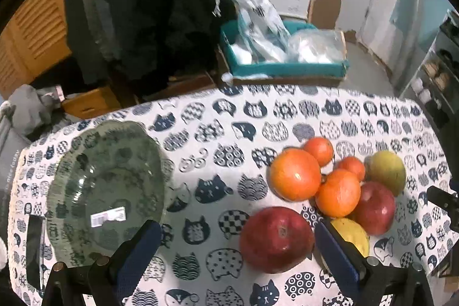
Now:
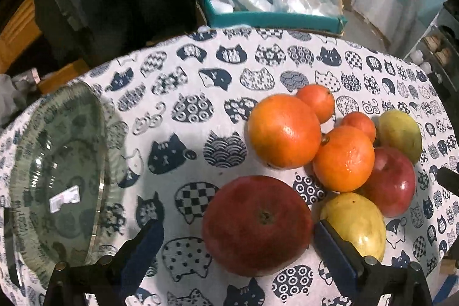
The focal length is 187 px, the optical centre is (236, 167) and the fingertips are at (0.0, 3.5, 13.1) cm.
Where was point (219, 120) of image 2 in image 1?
[248, 166]
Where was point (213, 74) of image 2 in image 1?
[242, 127]
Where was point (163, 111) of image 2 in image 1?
[206, 155]
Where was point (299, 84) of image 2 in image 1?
[307, 134]
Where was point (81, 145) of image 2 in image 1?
[127, 173]
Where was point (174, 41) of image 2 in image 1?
[209, 94]
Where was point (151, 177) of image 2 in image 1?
[198, 205]
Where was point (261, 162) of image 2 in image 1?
[278, 197]
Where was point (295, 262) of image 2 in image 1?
[302, 269]
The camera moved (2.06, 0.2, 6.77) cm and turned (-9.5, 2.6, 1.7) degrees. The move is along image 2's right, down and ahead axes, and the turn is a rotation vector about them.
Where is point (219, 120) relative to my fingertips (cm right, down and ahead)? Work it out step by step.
In image 1: (248, 166)
Lens distortion: small
Corrected for the turn = (248, 166) rotated by (9.5, -2.6, -1.7) degrees = (239, 134)
Shift in x = 239 - 219 = 20 px
Pixels from centre = 239 - 236 = 3 px
Depth = (focal length · move right - pixels from centre · move ahead) / shift = (187 · 2.06 - 3 · 6.77) / 20 = (385.22 - 20.31) / 20 = 364.91 / 20 = 18.2 cm
Right of the camera = (x - centre x) · depth / focal length = (219 - 236) · 18.2 / 187 = -1.7 cm
Down from the camera = (y - centre y) · depth / focal length = (120 - 167) · 18.2 / 187 = -4.6 cm
From the fingertips = (right, down, depth) - fingertips = (-1.7, -4.6, 18.2) - (0.0, 3.5, 13.1) = (-1.7, -8.1, 5.1) cm
Between the fingers? no
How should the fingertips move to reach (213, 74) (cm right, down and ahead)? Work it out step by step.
In image 1: (242, 127)
Lens distortion: too large to triangulate
Depth by eye ≈ 19.5 cm
Right of the camera ≈ -2.7 cm
Down from the camera ≈ -10.7 cm
From the fingertips = (right, down, depth) - fingertips = (-2.7, -10.7, 19.5) - (0.0, 3.5, 13.1) = (-2.7, -14.2, 6.4) cm
Between the fingers? no
